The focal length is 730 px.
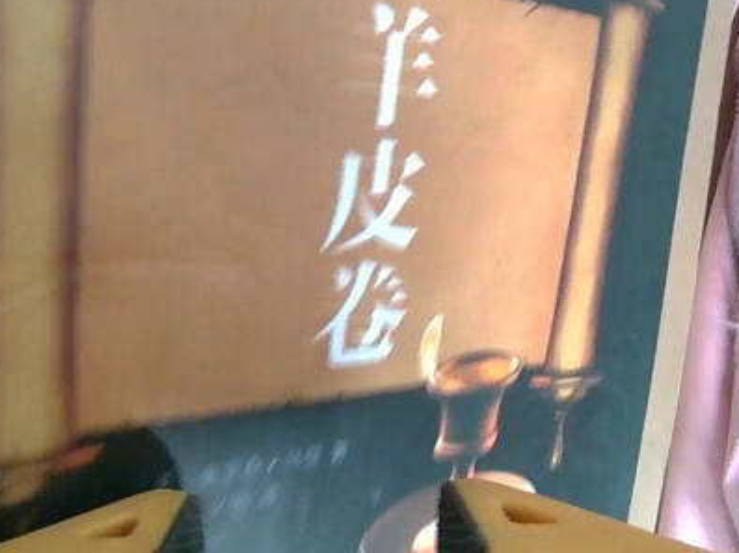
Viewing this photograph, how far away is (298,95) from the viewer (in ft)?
0.29

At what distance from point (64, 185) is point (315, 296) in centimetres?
3.5

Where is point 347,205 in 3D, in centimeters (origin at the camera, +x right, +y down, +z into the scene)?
(-0.3, -0.9, 9.5)

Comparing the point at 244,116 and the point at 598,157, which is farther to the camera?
the point at 598,157

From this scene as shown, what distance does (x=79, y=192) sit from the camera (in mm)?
75

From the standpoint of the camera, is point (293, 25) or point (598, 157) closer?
point (293, 25)

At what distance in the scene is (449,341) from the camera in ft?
0.37

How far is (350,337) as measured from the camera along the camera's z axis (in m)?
0.10

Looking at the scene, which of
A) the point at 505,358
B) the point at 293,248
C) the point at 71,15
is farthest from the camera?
the point at 505,358

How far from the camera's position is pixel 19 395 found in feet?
0.25

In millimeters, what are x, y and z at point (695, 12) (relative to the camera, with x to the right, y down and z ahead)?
(56, -45, 128)

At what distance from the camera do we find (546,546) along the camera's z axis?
7.4 centimetres

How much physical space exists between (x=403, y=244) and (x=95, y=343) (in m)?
0.04

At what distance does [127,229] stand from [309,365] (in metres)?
0.03

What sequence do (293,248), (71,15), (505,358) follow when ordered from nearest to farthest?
(71,15) < (293,248) < (505,358)

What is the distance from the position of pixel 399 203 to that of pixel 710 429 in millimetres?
115

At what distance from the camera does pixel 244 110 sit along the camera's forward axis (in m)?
0.08

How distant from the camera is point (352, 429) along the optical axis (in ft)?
0.34

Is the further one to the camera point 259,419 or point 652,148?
point 652,148

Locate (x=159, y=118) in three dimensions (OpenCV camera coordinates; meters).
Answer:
(-0.023, -0.017, 0.078)

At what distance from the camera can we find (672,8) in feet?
0.41
